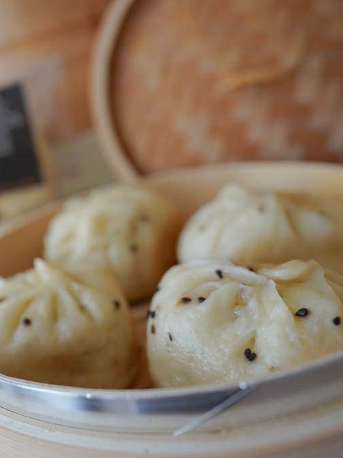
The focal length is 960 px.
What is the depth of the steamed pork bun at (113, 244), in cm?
41.6
